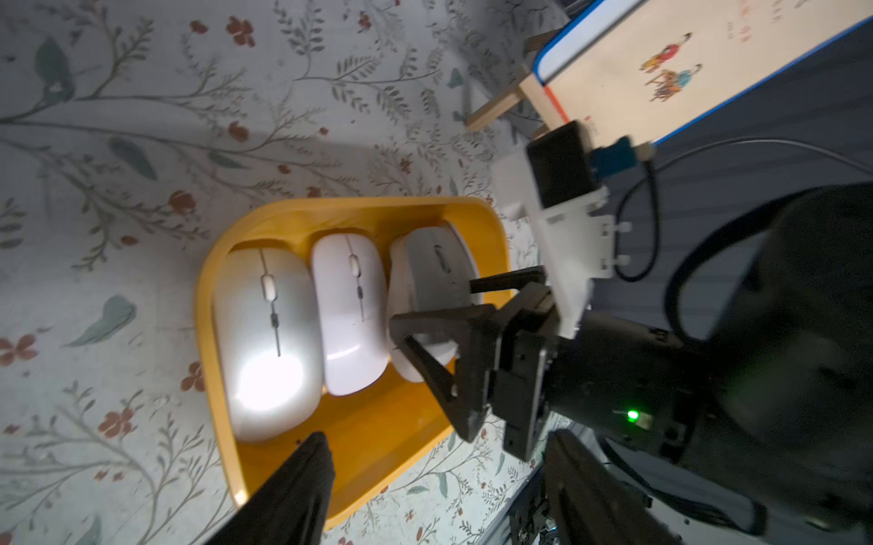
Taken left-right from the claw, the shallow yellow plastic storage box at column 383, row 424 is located four centimetres left.
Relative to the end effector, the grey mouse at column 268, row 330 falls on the left.
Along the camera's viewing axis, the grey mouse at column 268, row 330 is seventeen centimetres out.
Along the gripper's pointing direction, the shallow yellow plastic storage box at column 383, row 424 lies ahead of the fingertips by ten centimetres.
